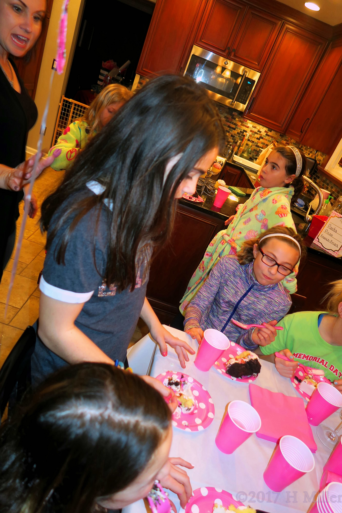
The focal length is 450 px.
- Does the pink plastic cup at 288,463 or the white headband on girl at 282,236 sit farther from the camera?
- the white headband on girl
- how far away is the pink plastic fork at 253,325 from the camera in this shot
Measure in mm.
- 1391mm
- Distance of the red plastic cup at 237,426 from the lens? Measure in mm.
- 896mm
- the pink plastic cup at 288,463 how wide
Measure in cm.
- 7.5cm
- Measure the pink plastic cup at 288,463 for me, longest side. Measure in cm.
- 11.2cm
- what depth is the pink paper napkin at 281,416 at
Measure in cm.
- 109.2cm
